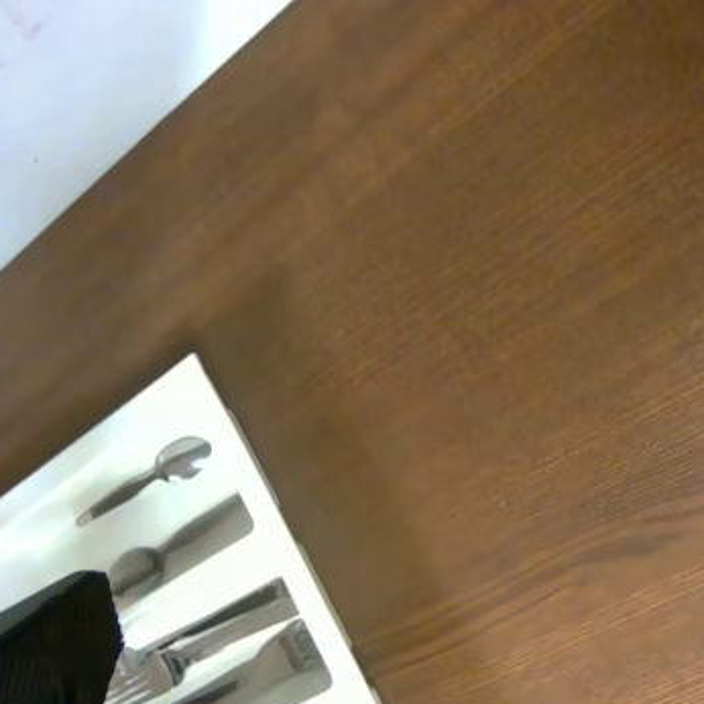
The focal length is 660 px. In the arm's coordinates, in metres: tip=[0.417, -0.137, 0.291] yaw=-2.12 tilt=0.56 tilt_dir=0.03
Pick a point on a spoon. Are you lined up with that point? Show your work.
Spoon: pixel (180, 458)
Spot straight below the gripper: (597, 440)
Offset right in the image ≈ -0.285 m
Offset up in the image ≈ -0.022 m
Image right, in the arm's axes = (cos(yaw), sin(yaw)) = (cos(-2.12), sin(-2.12)) = (-0.522, -0.853)
Image up, in the arm's axes = (-sin(yaw), cos(yaw)) = (0.853, -0.522)
Move = offset right × image right + offset up × image up = -0.285 × (-0.522, -0.853) + (-0.022) × (0.853, -0.522) = (0.130, 0.255) m
Target = tip + move = (0.417, -0.137) + (0.130, 0.255) = (0.547, 0.118) m
Distance to move = √(0.130² + 0.255²) = 0.286 m
Lined up (within 0.02 m)? 0.286 ≥ 0.02, so no
